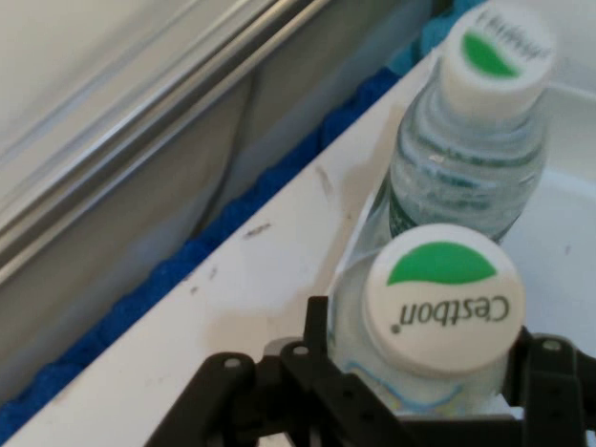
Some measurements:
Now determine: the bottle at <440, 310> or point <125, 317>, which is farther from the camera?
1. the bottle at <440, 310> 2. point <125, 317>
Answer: 2. point <125, 317>
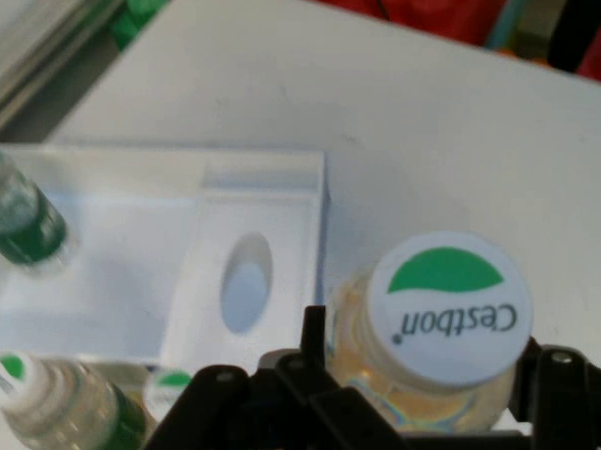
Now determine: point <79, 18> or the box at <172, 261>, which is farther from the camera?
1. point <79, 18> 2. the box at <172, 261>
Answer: 1. point <79, 18>
